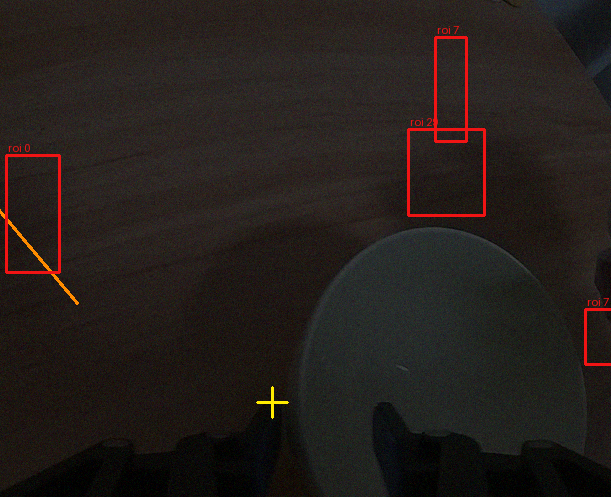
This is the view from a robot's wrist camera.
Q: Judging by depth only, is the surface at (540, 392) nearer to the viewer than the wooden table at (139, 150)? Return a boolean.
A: true
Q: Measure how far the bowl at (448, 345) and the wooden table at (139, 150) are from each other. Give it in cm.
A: 15.3 cm
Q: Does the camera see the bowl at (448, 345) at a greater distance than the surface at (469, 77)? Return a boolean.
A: false
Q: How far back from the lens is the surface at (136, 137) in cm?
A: 19.7 cm
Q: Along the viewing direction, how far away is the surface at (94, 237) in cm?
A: 17.3 cm
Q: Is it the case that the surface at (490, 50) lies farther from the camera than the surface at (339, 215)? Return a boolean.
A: true
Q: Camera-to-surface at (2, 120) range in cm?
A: 17.6 cm
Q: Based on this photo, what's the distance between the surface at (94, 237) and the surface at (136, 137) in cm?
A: 5.1 cm
